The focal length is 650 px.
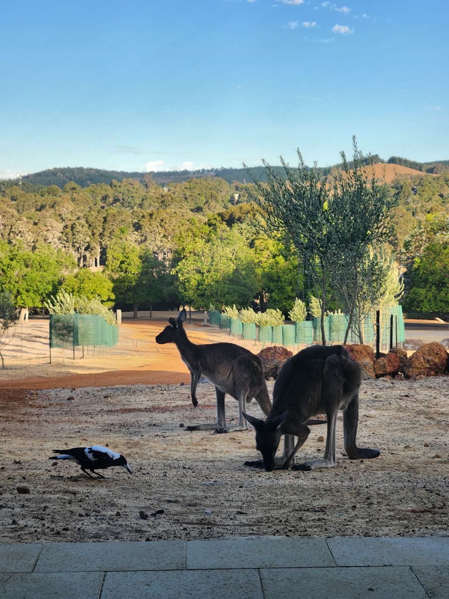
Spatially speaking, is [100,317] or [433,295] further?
[433,295]

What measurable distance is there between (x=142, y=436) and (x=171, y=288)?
59771 mm

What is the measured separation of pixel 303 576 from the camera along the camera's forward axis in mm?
4574

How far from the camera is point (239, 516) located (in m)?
6.38

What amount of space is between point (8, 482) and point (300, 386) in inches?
147

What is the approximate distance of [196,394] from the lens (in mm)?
17000

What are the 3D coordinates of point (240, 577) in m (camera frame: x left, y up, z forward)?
(-0.11, -1.93, 4.54)

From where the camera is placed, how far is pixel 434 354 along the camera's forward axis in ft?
57.9

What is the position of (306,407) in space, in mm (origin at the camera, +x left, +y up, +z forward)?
(-1034, -1360, 8211)

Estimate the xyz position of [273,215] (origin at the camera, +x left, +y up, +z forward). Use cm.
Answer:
(-206, 354, 2748)

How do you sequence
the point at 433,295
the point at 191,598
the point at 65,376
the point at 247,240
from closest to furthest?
1. the point at 191,598
2. the point at 65,376
3. the point at 433,295
4. the point at 247,240

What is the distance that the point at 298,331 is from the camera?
35.8 metres

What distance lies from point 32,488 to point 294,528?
3231mm

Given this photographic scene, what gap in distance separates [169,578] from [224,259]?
57901 mm

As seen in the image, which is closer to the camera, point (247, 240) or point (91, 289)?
point (91, 289)

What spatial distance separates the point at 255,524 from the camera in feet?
19.9

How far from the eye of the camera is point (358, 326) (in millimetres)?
30547

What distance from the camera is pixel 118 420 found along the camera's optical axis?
525 inches

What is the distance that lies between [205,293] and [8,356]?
26510 mm

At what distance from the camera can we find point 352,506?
663cm

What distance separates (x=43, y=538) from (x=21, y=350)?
3508 cm

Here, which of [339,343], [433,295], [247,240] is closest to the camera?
[339,343]

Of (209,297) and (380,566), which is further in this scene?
(209,297)
